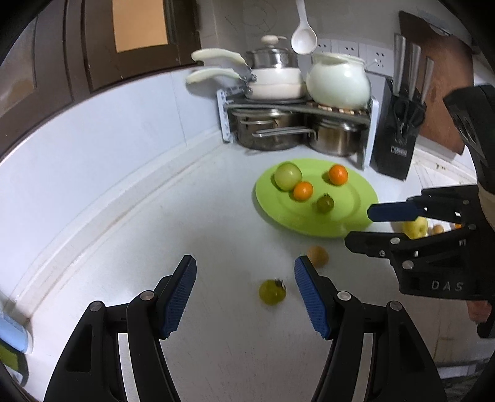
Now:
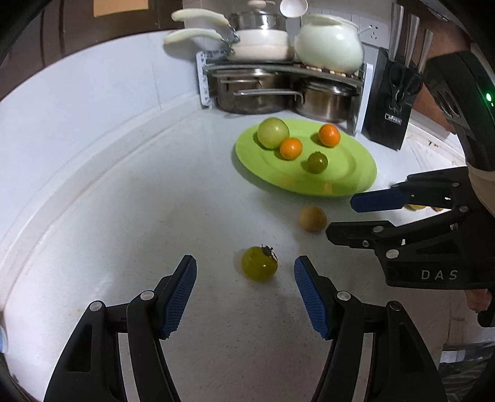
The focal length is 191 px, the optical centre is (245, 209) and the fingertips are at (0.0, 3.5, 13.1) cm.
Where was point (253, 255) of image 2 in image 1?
[267, 286]
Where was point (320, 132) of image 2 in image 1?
[330, 172]
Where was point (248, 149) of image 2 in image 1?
[265, 190]
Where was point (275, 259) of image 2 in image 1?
[284, 289]
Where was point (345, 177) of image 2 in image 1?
[350, 215]
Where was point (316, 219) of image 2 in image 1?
[320, 256]
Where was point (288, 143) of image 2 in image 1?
[300, 186]
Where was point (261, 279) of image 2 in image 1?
[272, 304]
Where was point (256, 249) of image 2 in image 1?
[270, 282]
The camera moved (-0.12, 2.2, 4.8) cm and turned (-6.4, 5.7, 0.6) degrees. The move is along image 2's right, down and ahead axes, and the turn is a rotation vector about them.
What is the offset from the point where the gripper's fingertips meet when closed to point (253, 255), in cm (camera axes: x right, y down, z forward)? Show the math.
Same point in image 1: (267, 286)
Lens distortion: small
Without the rotation = (267, 286) rotated by (6.4, -5.7, -0.6) degrees = (248, 262)
Parallax in y = 262 - 255 = 7 px, too small to triangulate
Depth by eye ~ 14.6 cm
Right of the camera = (x - centre x) * depth / focal length = (253 - 245) * 14.6 / 191 = 0.6 cm
Down from the camera = (y - centre y) * depth / focal length = (255 - 209) * 14.6 / 191 = 3.5 cm
From the fingertips = (right, down, depth) - fingertips = (0.6, 3.5, 14.6) - (0.0, 3.5, 13.1) = (0.6, 0.0, 1.5) cm
Between the fingers? maybe
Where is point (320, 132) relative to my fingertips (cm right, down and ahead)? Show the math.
Same point in image 1: (330, 172)
Lens distortion: too large to triangulate
Depth by eye ~ 28.3 cm
Right of the camera ~ 12.5 cm
Down from the camera ~ -13.0 cm
From the fingertips = (right, down, depth) - fingertips = (12.5, -13.0, 28.3) - (0.0, 3.5, 13.1) = (12.5, -16.5, 15.2) cm
Between the fingers? no
